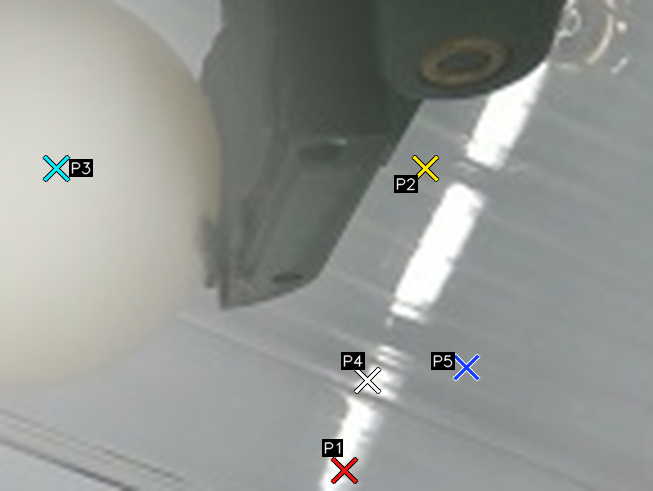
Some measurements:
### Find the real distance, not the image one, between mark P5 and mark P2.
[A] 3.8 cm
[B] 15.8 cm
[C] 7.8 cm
A

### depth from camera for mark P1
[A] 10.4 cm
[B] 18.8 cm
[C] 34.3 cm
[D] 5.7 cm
B

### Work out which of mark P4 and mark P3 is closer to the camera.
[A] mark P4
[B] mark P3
B

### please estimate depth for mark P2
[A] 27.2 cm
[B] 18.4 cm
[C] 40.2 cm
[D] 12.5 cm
B

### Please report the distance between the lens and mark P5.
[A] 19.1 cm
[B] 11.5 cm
A

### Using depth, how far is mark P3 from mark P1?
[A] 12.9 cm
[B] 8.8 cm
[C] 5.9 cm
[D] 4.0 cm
A

